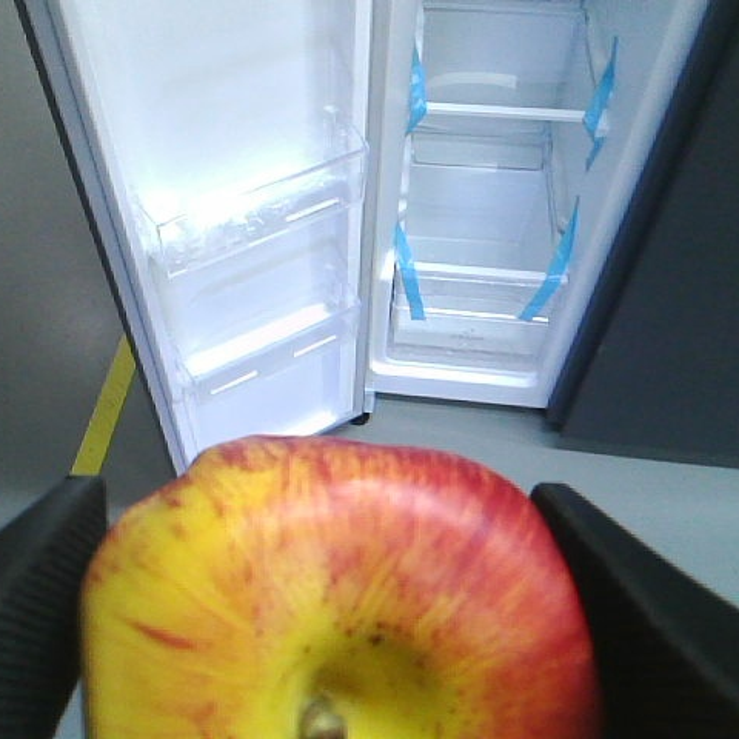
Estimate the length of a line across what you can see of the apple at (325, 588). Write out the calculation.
Real size ≈ 6.0 cm
Endpoints: (85, 588), (575, 588)
Size in pixels = 575 - 85 = 490 px
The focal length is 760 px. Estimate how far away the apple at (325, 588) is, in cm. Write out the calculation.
Distance from the camera = focal length · real size / size in pixels = 760 · 6.0 / 490 = 9.3 cm
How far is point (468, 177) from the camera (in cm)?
155.4
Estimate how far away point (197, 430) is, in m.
1.24
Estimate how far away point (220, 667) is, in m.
0.09
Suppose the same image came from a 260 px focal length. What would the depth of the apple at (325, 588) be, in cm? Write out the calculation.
Distance from the camera = focal length · real size / size in pixels = 260 · 6.0 / 490 = 3.2 cm
